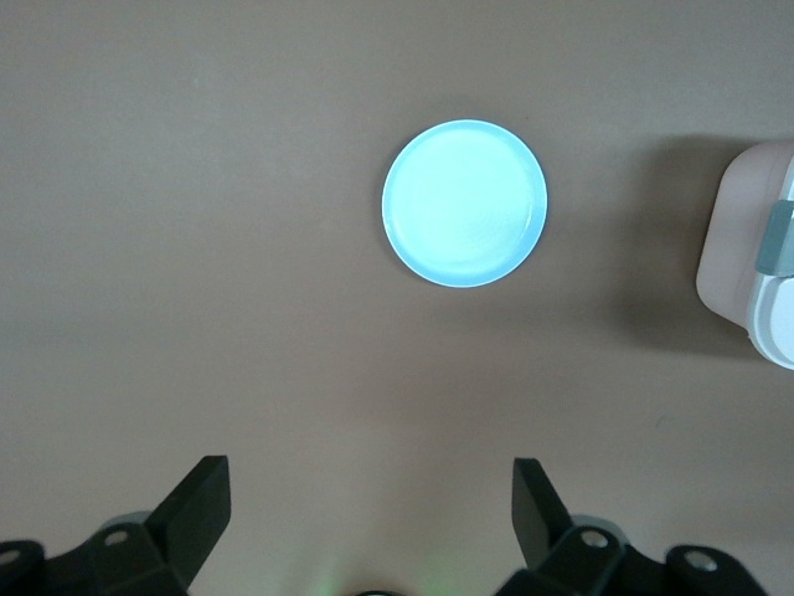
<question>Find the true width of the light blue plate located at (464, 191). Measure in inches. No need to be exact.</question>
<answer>Approximately 7 in</answer>
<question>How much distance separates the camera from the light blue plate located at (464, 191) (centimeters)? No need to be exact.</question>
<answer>Approximately 55 cm</answer>
